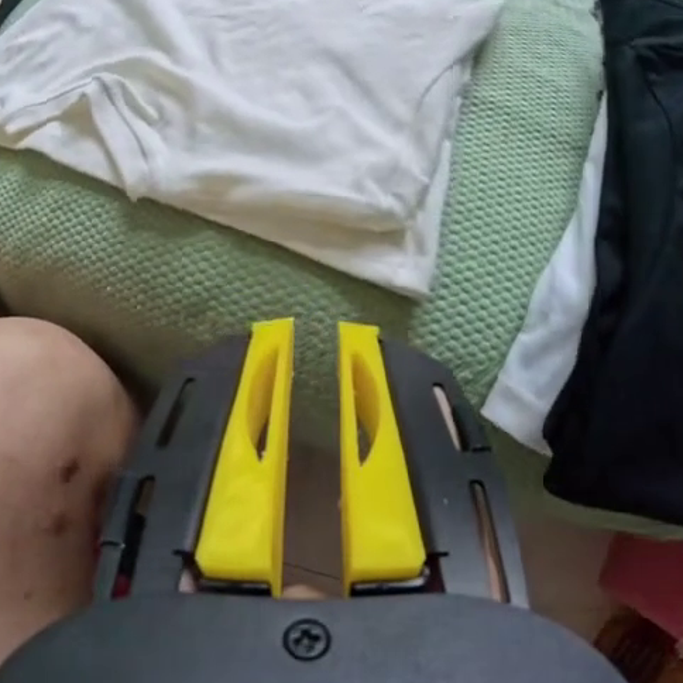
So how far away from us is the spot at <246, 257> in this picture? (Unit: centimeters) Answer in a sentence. Its depth is about 20.7cm.
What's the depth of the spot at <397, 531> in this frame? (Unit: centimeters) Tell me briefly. Roughly 6.5cm from the viewpoint.
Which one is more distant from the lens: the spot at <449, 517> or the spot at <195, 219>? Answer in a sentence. The farther one is the spot at <195, 219>.
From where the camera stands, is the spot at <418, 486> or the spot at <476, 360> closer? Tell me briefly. the spot at <418, 486>
